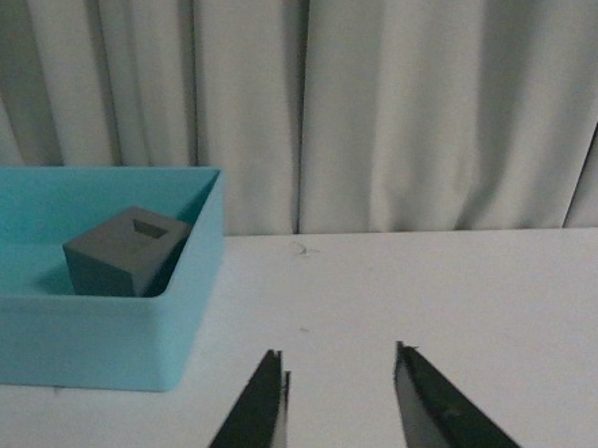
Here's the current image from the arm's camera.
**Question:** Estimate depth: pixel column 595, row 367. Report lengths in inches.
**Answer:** 18

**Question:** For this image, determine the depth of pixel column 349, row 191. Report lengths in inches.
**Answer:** 25

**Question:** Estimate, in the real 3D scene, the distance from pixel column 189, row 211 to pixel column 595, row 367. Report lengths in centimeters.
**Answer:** 42

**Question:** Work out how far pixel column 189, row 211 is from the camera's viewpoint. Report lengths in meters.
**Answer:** 0.60

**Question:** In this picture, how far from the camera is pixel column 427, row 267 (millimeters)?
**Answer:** 594

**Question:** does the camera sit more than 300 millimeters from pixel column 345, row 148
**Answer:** yes

